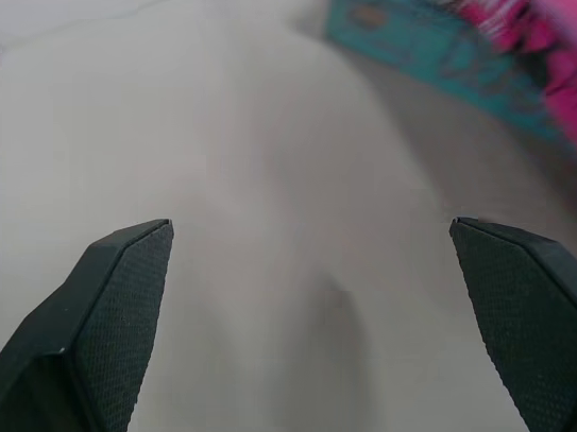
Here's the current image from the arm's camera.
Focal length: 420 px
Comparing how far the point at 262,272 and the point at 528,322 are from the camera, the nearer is the point at 528,322.
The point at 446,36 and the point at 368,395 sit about 148 mm from each other.
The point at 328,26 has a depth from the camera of 200 mm.
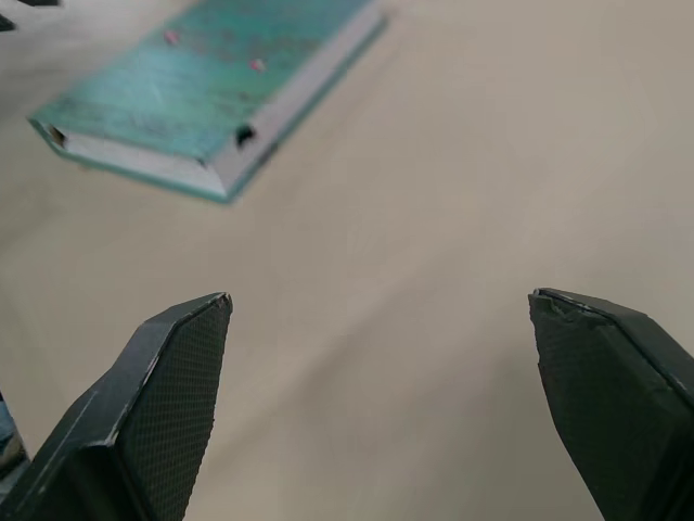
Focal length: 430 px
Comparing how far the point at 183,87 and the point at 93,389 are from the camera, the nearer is the point at 93,389.
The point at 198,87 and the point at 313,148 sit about 83 mm from each other.
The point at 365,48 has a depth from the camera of 325 mm.
